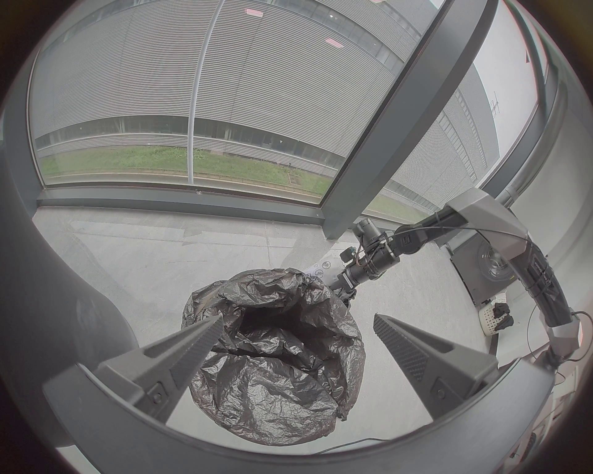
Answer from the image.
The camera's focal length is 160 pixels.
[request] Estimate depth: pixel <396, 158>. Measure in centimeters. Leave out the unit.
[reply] 41.1
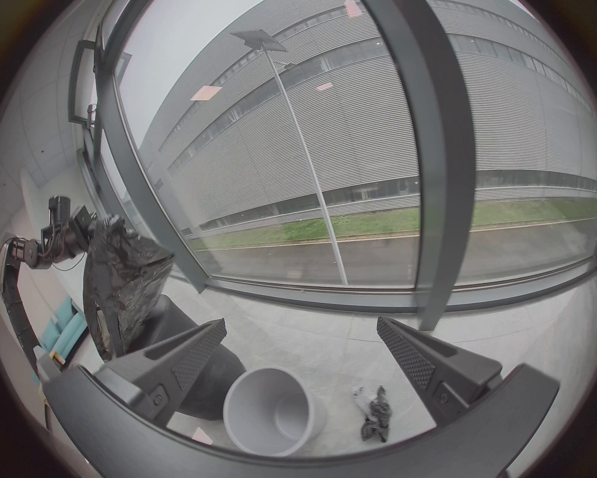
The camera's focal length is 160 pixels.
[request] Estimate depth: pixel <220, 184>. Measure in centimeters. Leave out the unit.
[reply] 63.4
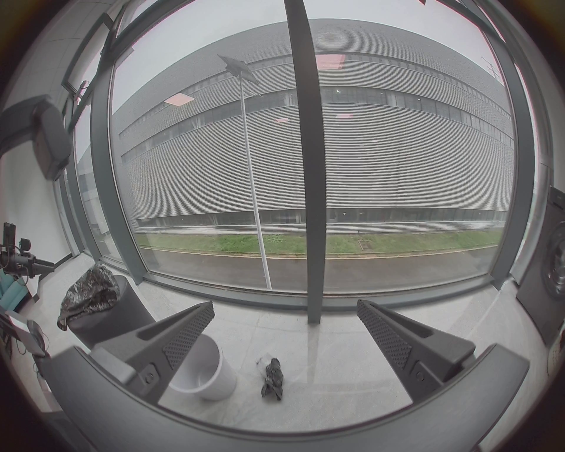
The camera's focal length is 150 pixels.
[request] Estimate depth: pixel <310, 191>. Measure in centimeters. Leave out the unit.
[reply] 46.8
